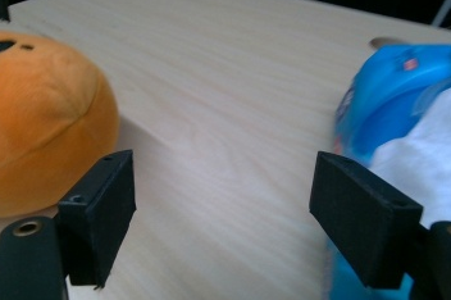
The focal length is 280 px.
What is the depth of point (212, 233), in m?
0.17
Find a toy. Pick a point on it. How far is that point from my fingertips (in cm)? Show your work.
Where the fingertips would meet: at (217, 163), depth ≈ 11.2 cm
Toy: at (21, 113), depth ≈ 14.5 cm
Ahead = object depth − fingertip depth = 14.5 − 11.2 = 3.3 cm
Right of the fingertips ≈ -10.0 cm
Down from the fingertips ≈ -2.4 cm
Distance = √(ahead² + right² + down²) = √(3.3² + (-10.0)² + (-2.4)²) = 10.8 cm
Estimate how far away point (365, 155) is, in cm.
15.0
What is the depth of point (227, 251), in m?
0.16
